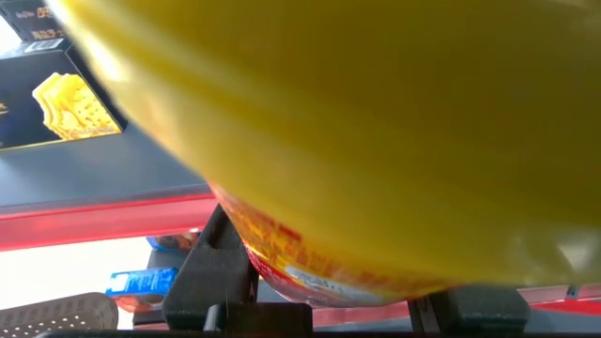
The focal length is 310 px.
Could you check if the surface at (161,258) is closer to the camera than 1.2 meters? yes
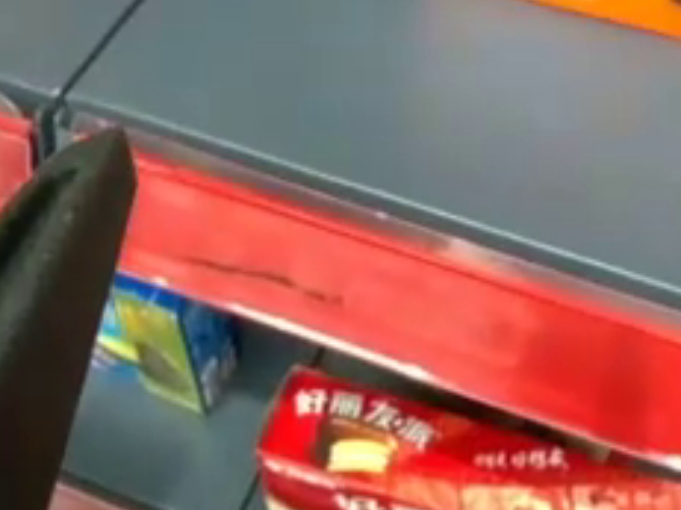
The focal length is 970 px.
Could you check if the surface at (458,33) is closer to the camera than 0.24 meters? no
